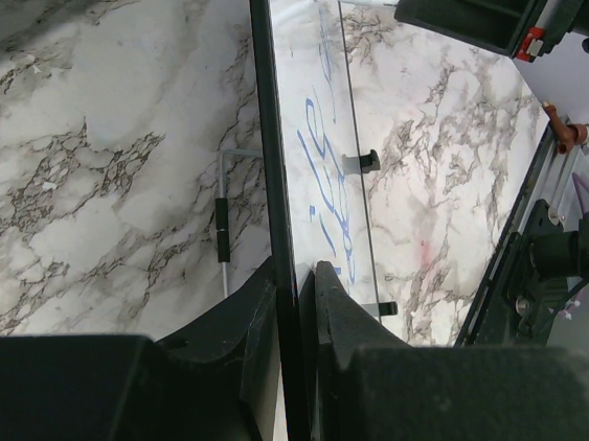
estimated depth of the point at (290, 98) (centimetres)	15
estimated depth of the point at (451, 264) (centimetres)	49
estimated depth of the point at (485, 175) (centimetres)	56
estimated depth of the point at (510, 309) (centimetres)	53
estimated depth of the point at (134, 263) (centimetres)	31
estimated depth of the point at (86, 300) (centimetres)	29
